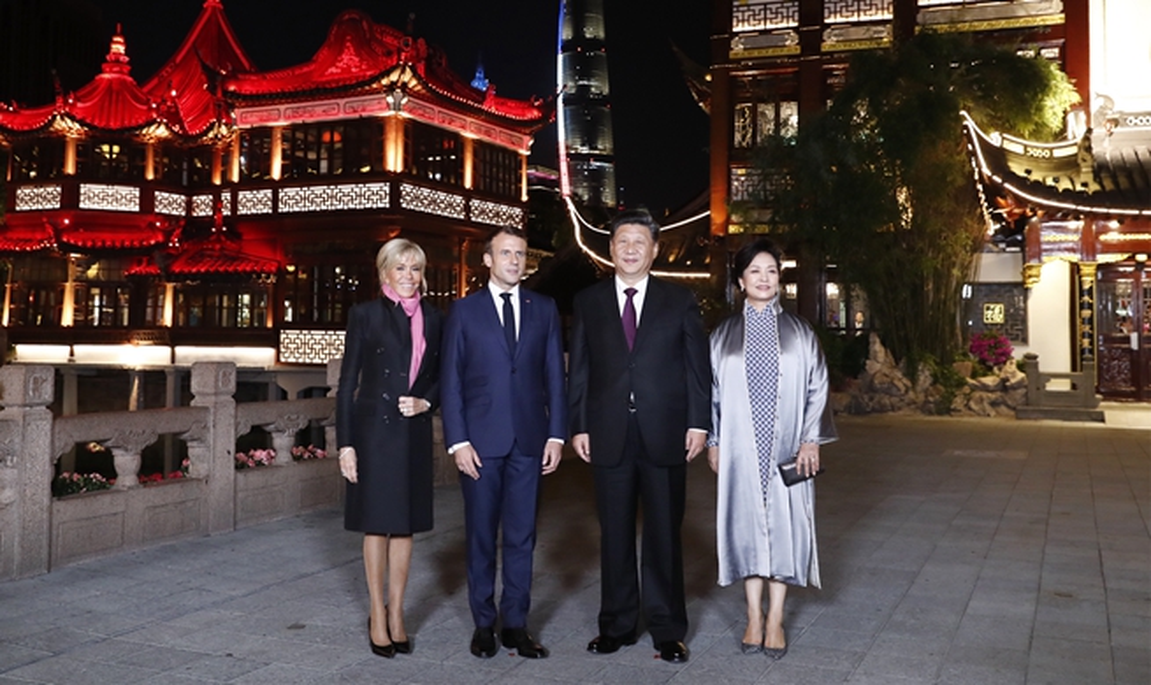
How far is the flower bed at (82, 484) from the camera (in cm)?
617.6
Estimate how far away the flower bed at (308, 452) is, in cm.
825.0
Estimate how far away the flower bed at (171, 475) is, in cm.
673.8
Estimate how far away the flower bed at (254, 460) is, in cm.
751.4
